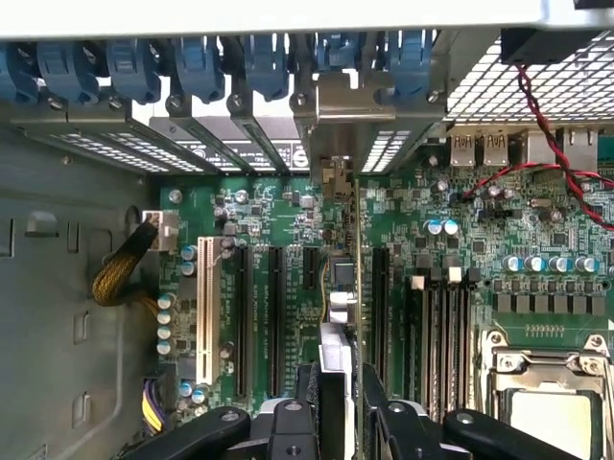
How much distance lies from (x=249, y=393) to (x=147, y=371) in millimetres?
66

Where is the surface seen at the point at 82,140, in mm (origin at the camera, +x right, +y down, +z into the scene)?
(-87, -37, 145)

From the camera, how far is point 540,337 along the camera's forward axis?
0.716 feet

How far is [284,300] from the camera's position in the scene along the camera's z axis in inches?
8.98

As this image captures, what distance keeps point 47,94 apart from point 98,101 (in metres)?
0.02

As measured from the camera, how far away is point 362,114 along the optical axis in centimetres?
11.8

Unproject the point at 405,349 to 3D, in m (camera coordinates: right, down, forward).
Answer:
(0.059, 0.068, 0.224)

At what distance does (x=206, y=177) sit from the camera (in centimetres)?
23.4

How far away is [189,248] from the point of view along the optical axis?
0.23 meters

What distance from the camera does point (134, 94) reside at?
4.51 inches

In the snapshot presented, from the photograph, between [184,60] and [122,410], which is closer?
[184,60]

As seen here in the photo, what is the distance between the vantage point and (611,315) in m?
0.22

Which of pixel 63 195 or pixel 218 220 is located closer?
pixel 63 195

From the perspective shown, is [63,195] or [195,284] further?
[195,284]

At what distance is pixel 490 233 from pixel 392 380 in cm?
10.5

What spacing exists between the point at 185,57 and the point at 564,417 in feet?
0.85

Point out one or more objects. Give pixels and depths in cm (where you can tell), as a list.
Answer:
- blue retaining clips (259, 63): 10.6 cm
- gpu (358, 287)
- CPU socket (553, 402): 21.1 cm
- motherboard (289, 219): 23.1 cm

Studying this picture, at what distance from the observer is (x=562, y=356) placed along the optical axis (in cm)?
21.3
